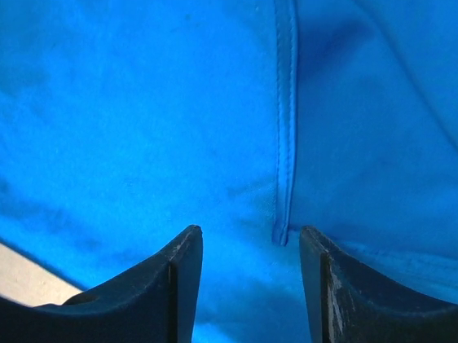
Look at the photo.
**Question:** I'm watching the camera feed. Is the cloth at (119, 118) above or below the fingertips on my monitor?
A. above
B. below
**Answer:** A. above

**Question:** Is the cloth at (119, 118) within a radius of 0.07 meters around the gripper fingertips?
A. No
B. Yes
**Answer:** A. No

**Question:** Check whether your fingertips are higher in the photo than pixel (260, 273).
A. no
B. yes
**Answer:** B. yes

